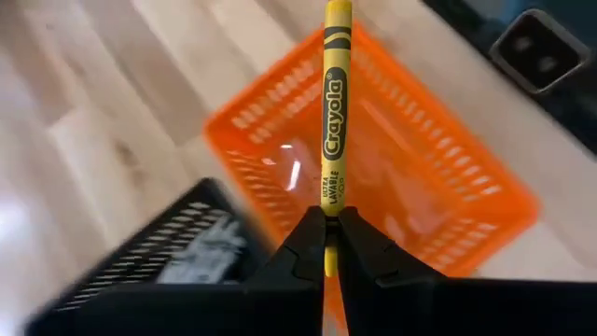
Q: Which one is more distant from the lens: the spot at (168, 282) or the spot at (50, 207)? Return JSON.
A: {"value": "spot at (50, 207)"}
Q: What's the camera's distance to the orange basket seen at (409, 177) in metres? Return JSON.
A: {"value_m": 0.206}
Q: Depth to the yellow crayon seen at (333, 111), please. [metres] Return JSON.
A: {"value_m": 0.090}
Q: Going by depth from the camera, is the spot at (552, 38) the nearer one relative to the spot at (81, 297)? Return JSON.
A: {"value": true}
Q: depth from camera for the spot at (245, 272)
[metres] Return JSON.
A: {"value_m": 0.215}
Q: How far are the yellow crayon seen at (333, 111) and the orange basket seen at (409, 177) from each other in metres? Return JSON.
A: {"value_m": 0.135}
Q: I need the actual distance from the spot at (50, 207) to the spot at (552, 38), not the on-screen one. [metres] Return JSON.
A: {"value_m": 0.381}
